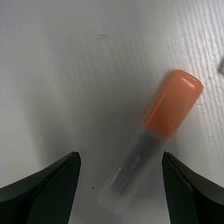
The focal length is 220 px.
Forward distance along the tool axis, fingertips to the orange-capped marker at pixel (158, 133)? Roughly 10 millimetres ahead of the tips.
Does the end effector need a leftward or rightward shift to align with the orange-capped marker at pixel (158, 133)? Right.
